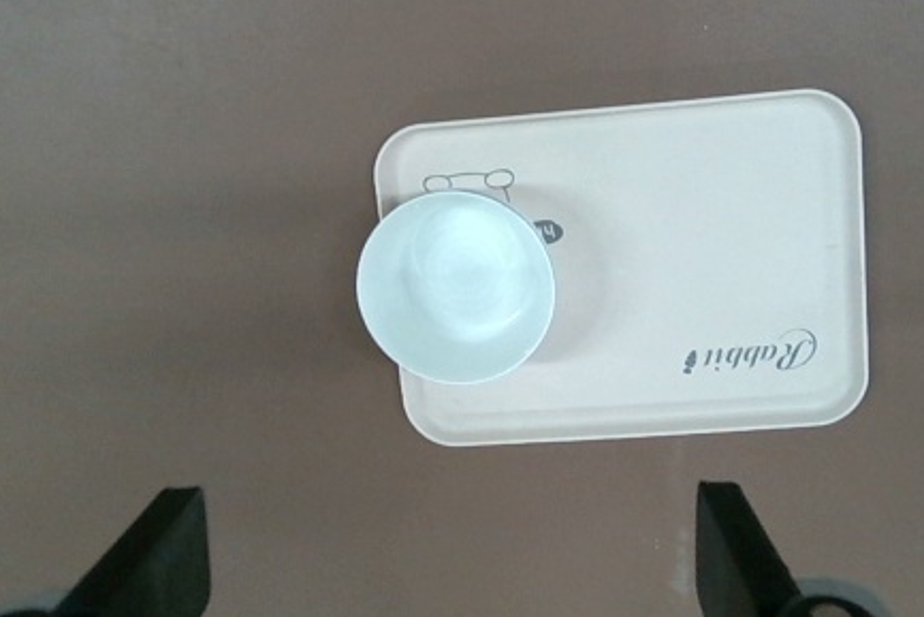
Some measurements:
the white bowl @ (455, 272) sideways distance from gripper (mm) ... left by 24
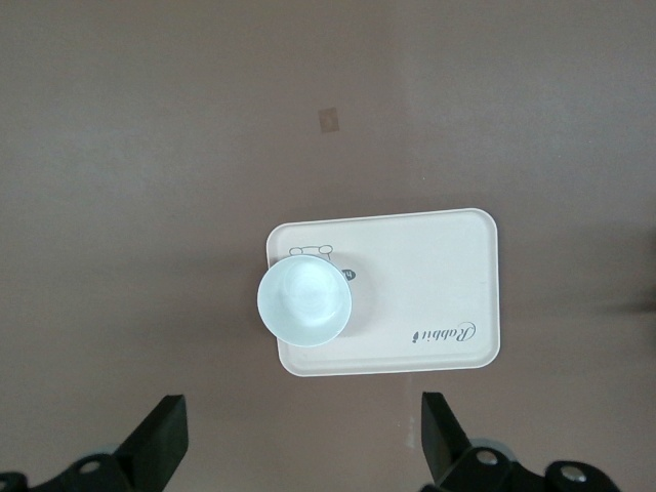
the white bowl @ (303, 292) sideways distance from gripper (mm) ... left by 27
